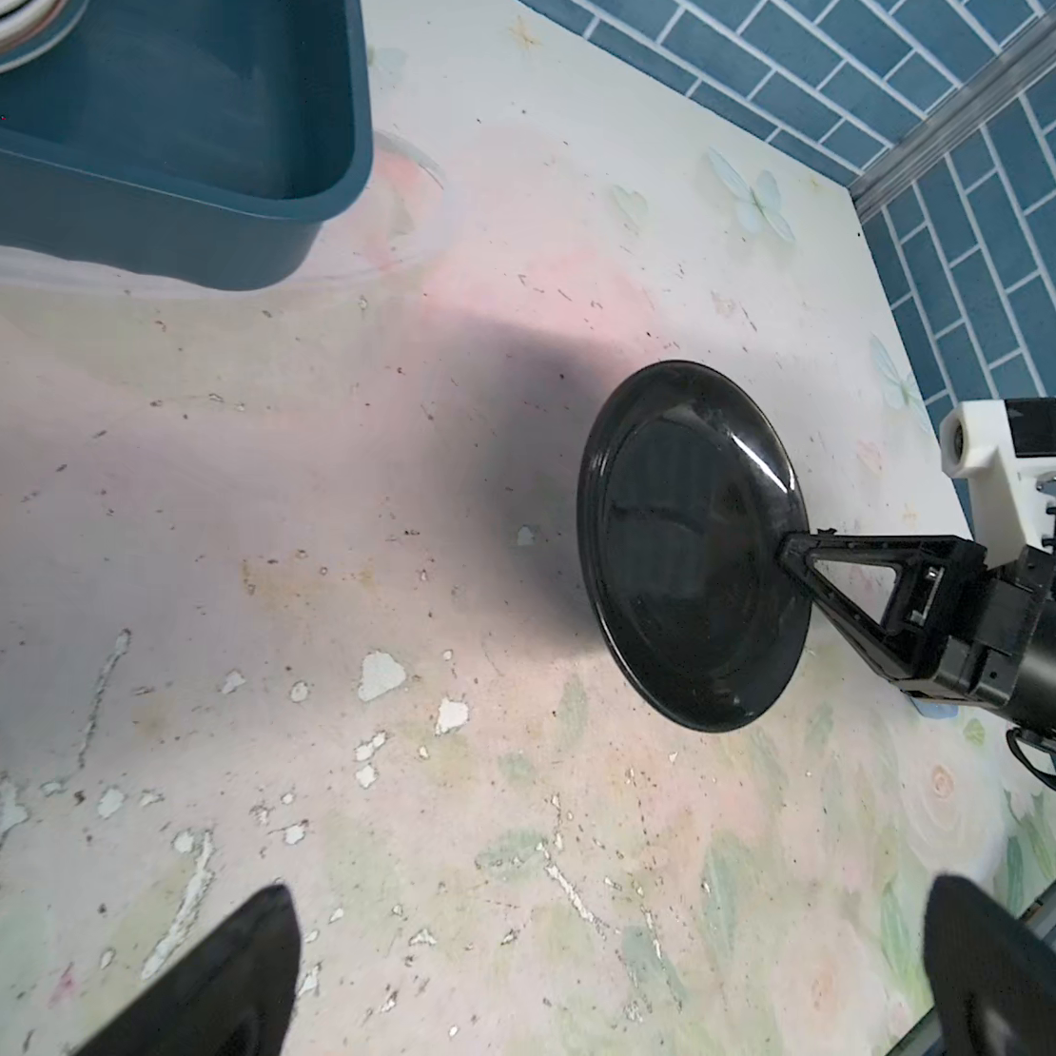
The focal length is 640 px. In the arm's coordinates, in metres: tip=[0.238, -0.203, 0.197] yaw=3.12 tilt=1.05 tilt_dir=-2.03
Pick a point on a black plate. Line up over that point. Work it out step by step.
Black plate: at (687, 487)
Where the gripper would land: (287, 883)
Error right in the image ≈ 0.121 m
Error up in the image ≈ 0.151 m
Image right, in the arm's axes = (cos(yaw), sin(yaw)) = (cos(3.12), sin(3.12)) = (-1.000, 0.022)
Image up, in the arm's axes = (-sin(yaw), cos(yaw)) = (-0.022, -1.000)
Move = error right · image right + error up · image up = 0.121 · (-1.000, 0.022) + 0.151 · (-0.022, -1.000) = (-0.124, -0.148) m
Goal = tip + move = (0.238, -0.203) + (-0.124, -0.148) = (0.114, -0.351) m
Distance to move = √((-0.124)² + (-0.148)²) = 0.193 m
Already lined up (within 0.02 m)? 0.193 ≥ 0.02, so no
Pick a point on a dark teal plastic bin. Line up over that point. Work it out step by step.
Dark teal plastic bin: at (173, 149)
Where the gripper would land: (287, 883)
Error right in the image ≈ -0.103 m
Error up in the image ≈ 0.274 m
Image right, in the arm's axes = (cos(yaw), sin(yaw)) = (cos(3.12), sin(3.12)) = (-1.000, 0.022)
Image up, in the arm's axes = (-sin(yaw), cos(yaw)) = (-0.022, -1.000)
Move = error right · image right + error up · image up = -0.103 · (-1.000, 0.022) + 0.274 · (-0.022, -1.000) = (0.097, -0.276) m
Goal = tip + move = (0.238, -0.203) + (0.097, -0.276) = (0.335, -0.479) m
Distance to move = √(0.097² + (-0.276)²) = 0.293 m
Already lined up (within 0.02 m)? 0.293 ≥ 0.02, so no
